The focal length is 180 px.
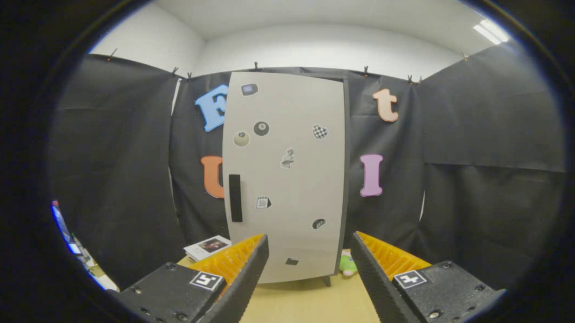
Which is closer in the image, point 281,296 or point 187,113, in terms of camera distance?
point 281,296

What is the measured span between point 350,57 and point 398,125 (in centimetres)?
73.8

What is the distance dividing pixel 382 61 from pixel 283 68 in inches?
32.80

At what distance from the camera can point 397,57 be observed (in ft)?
3.381

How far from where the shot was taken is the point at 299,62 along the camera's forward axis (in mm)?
1167

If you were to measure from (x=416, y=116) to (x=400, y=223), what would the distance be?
3.013 feet

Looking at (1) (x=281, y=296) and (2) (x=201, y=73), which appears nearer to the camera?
(1) (x=281, y=296)

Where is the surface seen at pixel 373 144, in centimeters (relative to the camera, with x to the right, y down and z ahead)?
(56.2, -13.6, 104.9)

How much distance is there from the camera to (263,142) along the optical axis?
475 millimetres

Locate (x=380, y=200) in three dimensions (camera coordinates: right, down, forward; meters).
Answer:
(0.620, 0.297, 1.035)

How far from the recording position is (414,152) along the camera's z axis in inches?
38.61

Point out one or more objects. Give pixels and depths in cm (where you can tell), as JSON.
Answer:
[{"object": "dark vertical handle", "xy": [235, 198]}, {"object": "shoe cabinet", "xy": [285, 179]}, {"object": "white booklet", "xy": [207, 247], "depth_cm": 75.5}]

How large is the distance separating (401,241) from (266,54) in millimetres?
2071

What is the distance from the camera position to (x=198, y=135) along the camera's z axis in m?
1.072

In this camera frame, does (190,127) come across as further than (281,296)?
Yes

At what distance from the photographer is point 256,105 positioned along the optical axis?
46.9 centimetres

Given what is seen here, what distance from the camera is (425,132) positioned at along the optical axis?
0.946 m

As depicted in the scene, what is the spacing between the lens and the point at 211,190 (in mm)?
1033
